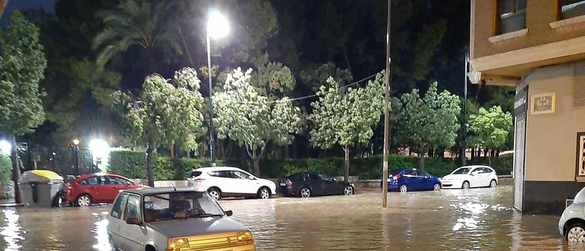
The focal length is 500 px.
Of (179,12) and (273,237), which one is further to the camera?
(179,12)

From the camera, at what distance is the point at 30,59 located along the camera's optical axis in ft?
76.1

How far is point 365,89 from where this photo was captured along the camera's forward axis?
98.6 feet

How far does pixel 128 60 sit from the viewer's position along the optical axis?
33.3 meters

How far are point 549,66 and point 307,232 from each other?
8964 millimetres

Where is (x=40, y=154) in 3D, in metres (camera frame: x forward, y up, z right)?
(25.51, -1.47, -12.76)

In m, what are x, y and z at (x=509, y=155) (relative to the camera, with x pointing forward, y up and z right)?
(40.05, -2.39, 17.28)

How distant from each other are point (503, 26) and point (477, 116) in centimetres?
2005

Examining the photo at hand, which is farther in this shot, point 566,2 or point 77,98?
point 77,98

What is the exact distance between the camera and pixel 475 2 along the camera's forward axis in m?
16.8

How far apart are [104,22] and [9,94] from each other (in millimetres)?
7105

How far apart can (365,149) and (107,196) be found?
2051cm

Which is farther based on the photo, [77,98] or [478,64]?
[77,98]

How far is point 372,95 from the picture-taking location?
29761mm

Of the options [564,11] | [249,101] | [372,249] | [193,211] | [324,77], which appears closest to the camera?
[193,211]

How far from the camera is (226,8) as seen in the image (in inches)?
1134

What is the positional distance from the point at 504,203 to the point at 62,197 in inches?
710

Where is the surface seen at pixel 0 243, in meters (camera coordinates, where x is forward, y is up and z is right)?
(12.26, -2.86, -7.10)

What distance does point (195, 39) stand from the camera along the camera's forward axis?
30.3m

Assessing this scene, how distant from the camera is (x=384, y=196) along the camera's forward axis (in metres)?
19.2

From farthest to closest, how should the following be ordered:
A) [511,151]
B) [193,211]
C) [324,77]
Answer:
[511,151] > [324,77] > [193,211]

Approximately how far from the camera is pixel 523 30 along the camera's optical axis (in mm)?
15064

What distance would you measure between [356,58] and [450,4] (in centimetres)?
947
